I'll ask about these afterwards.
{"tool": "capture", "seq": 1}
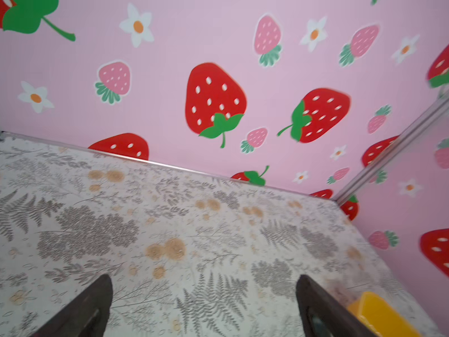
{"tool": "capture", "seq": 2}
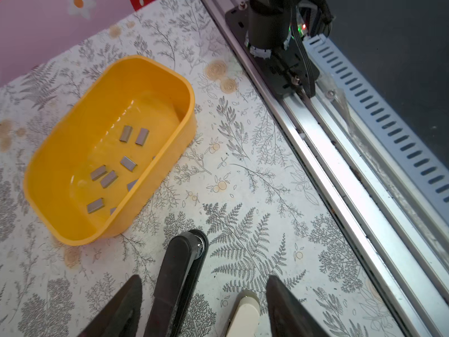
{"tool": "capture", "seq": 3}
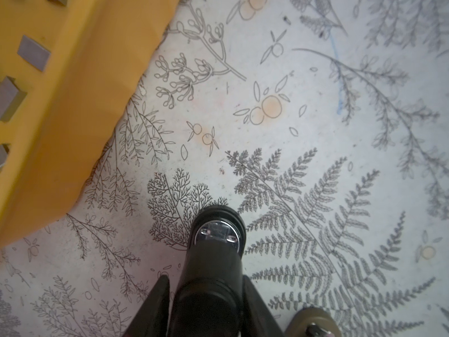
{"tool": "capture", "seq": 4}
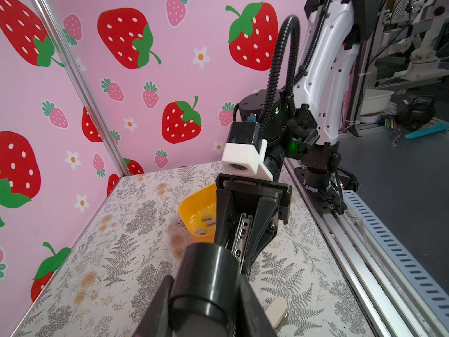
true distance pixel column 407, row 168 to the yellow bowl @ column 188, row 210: 25.8 in
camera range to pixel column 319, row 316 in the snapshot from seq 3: 4.9 in
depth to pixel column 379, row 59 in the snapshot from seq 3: 4.6 in
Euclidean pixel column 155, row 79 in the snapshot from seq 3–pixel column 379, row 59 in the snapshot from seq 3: 5.2 in
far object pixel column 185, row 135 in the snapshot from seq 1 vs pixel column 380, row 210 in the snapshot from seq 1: Pixel column 380, row 210 in the snapshot from seq 1
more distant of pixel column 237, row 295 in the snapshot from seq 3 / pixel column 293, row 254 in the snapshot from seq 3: Pixel column 293, row 254 in the snapshot from seq 3
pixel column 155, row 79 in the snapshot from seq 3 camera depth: 4.8 in
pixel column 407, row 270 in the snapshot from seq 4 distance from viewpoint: 15.2 in
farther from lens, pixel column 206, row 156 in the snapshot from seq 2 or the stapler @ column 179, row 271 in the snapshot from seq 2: Pixel column 206, row 156 in the snapshot from seq 2
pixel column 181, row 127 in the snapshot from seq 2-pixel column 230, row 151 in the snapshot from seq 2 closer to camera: Pixel column 181, row 127 in the snapshot from seq 2
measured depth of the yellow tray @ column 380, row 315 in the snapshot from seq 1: 17.5 in
